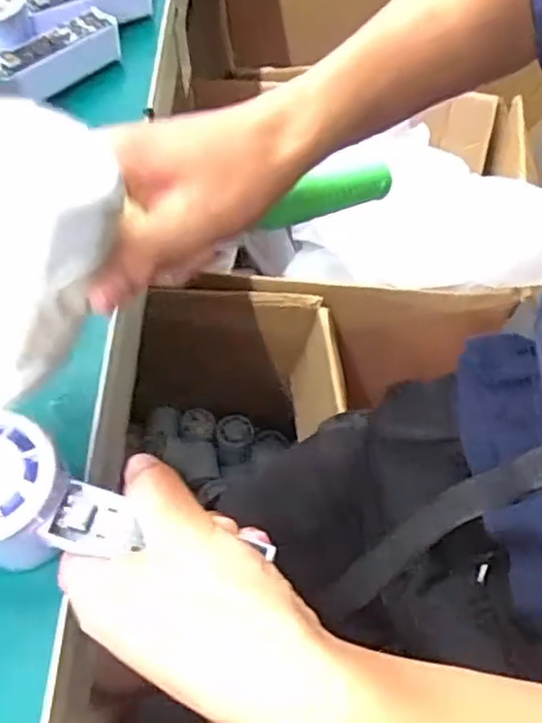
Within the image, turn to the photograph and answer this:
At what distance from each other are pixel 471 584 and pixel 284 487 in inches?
6.67

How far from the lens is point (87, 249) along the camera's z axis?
240 mm

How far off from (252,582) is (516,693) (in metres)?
0.108

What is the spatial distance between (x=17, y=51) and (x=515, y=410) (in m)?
0.410

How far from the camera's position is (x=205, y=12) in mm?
1315

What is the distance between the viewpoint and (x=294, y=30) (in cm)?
142.4

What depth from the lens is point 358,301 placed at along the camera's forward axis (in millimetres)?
783

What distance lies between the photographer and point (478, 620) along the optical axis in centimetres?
45.3

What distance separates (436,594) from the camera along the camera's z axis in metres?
0.464

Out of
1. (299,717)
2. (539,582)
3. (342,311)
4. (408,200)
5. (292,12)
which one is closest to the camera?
(299,717)

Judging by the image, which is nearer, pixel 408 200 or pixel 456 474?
pixel 456 474

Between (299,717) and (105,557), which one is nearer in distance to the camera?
(299,717)

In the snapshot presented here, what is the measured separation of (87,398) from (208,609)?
0.156 meters

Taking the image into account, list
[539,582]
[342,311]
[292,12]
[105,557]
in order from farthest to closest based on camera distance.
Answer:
[292,12] → [342,311] → [539,582] → [105,557]

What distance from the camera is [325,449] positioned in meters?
0.589

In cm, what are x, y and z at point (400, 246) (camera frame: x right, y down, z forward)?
(19.2, -17.0, 101.0)

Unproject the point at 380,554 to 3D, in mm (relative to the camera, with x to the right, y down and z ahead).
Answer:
(77, 134, 481)

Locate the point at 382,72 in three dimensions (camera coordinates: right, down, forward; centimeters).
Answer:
(5.5, -14.3, 33.7)

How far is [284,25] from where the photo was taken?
140.5 centimetres

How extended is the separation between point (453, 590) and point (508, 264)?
0.665m

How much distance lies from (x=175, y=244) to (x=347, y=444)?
34.2cm

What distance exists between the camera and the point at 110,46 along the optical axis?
0.492 metres

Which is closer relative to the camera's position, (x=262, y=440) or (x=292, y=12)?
(x=262, y=440)
